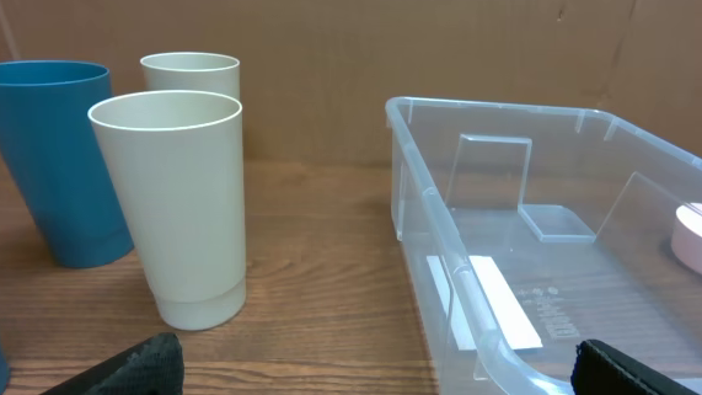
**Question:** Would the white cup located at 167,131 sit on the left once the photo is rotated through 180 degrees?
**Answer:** no

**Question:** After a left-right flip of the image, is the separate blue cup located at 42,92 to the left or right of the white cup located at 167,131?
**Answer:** right

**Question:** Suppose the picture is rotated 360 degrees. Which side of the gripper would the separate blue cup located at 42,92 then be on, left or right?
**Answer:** left

